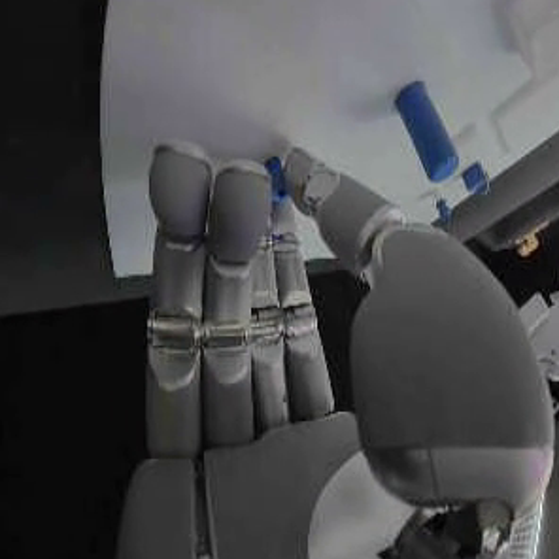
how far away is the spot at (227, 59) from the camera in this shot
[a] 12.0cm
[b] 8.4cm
[b] 8.4cm
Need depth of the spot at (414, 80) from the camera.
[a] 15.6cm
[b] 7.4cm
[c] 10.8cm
[c] 10.8cm
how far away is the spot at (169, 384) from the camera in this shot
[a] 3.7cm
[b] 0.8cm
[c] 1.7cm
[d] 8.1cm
[d] 8.1cm
